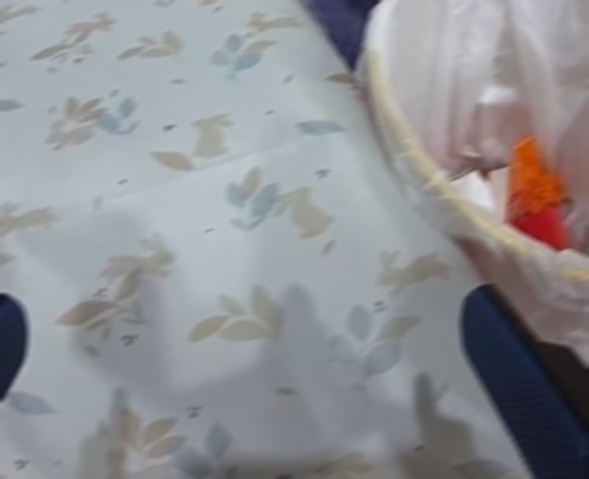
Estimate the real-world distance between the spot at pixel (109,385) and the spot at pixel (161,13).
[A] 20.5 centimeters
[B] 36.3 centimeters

[A] 20.5 centimeters

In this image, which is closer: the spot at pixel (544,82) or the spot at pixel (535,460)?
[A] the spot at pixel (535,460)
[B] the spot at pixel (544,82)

[A] the spot at pixel (535,460)

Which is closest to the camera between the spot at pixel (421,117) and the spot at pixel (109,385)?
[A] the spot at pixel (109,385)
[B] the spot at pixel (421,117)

[A] the spot at pixel (109,385)

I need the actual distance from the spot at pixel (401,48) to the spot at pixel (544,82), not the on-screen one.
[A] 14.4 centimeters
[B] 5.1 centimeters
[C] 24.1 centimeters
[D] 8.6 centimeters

[A] 14.4 centimeters

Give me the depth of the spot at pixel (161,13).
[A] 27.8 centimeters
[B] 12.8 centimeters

[A] 27.8 centimeters

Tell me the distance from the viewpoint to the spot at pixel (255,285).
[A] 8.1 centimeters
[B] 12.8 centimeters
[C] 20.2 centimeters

[C] 20.2 centimeters

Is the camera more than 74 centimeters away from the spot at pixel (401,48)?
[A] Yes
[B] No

[B] No

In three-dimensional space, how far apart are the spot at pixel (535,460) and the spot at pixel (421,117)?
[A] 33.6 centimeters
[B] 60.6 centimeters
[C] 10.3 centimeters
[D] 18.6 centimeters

[A] 33.6 centimeters

